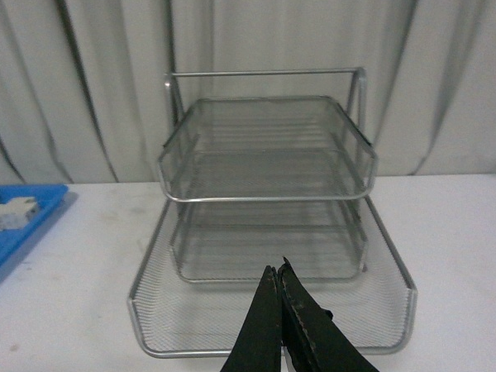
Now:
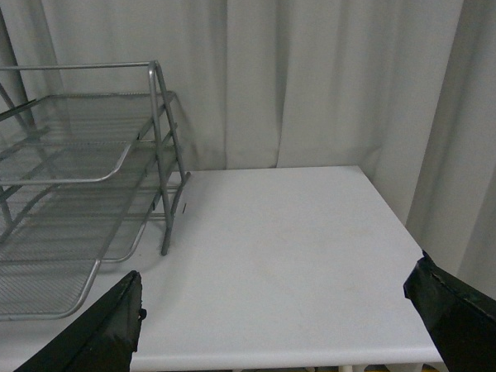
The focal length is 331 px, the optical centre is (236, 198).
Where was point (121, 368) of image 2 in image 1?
on the gripper
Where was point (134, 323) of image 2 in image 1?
on the gripper
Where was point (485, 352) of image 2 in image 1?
on the gripper
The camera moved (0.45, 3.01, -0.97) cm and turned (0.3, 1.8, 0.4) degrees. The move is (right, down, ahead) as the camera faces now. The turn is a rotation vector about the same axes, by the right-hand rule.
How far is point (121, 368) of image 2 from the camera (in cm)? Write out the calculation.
In image 1: it moves with the camera, so can't triangulate
Depth ~ 8.6 cm
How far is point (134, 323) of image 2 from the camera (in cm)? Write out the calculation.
In image 1: it moves with the camera, so can't triangulate
Depth ~ 9.3 cm
